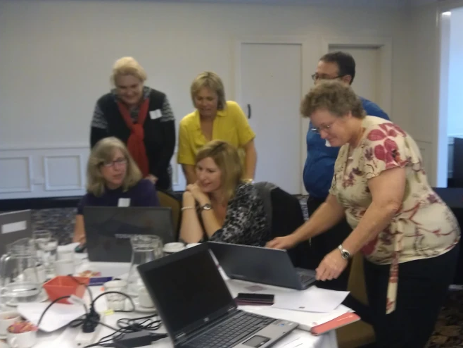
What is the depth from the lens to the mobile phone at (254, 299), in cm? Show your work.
Edges: (234, 298), (274, 299)
True span across the view ≈ 12.4 cm
Span in pixels = √((274 - 234)² + (299 - 298)²) = 40 px
Focal length ≈ 530 px
Distance from the camera = focal length · true span / span in pixels = 530 · 12.4 / 40 = 164.3 cm
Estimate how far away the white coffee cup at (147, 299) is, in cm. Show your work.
Edges: (145, 287), (145, 308)
True span across the view ≈ 6.2 cm
Span in pixels = 308 - 287 = 21 px
Distance from the camera = focal length · true span / span in pixels = 530 · 6.2 / 21 = 156.5 cm
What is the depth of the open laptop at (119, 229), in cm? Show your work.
Edges: (85, 234), (174, 234)
True span across the view ≈ 33.7 cm
Span in pixels = 174 - 85 = 89 px
Distance from the camera = focal length · true span / span in pixels = 530 · 33.7 / 89 = 200.7 cm
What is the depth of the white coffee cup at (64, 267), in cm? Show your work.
Edges: (54, 267), (75, 267)
True span across the view ≈ 7.5 cm
Span in pixels = 75 - 54 = 21 px
Distance from the camera = focal length · true span / span in pixels = 530 · 7.5 / 21 = 189.3 cm
